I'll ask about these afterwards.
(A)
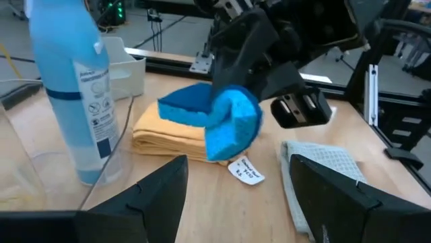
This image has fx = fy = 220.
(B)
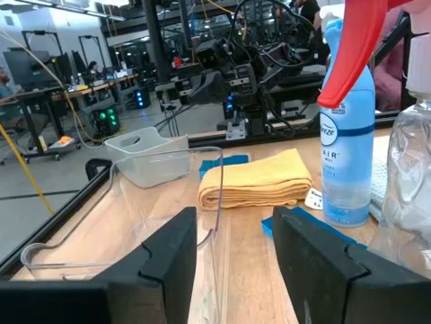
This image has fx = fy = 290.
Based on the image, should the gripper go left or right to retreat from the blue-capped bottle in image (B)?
Left
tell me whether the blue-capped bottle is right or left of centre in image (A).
Left
